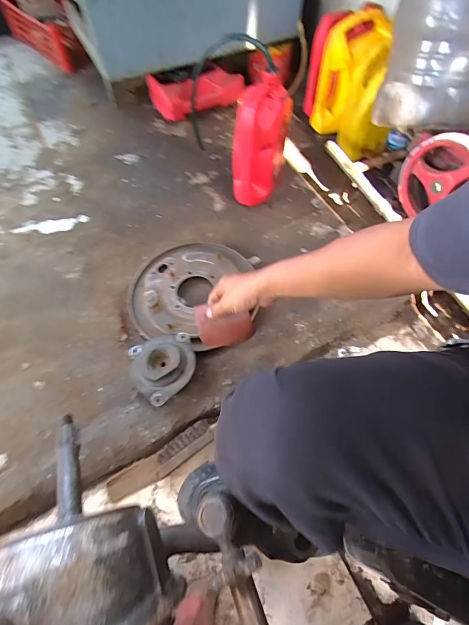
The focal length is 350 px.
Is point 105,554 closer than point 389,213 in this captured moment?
Yes

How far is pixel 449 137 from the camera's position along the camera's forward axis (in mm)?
640

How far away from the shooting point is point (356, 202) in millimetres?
923

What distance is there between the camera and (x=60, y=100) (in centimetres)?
119.4

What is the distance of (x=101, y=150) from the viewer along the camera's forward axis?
3.614 ft

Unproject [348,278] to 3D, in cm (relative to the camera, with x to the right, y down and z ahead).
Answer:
(14.2, -4.3, 42.1)

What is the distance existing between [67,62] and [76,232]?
0.764 meters

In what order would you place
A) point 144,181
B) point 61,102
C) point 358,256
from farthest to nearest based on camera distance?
point 61,102 > point 144,181 > point 358,256

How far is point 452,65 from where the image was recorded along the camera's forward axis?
2.115 ft

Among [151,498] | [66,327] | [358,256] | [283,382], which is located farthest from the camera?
[66,327]

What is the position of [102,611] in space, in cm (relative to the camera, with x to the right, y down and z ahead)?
(-10.5, 24.0, 28.3)

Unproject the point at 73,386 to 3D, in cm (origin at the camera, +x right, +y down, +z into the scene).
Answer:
(-33.3, 15.3, 73.3)

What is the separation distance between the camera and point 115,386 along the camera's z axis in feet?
2.396

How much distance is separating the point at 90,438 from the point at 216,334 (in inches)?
12.72

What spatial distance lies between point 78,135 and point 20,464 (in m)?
0.980

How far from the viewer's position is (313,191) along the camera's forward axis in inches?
39.79

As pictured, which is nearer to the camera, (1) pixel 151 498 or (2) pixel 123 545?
(2) pixel 123 545

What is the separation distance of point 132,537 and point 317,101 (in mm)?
1163

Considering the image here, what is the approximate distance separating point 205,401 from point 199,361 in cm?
9.0

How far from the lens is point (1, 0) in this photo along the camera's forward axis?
1.294m

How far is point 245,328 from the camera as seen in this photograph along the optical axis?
586 mm

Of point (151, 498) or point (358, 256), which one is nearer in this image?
point (358, 256)

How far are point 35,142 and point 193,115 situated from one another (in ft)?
1.667
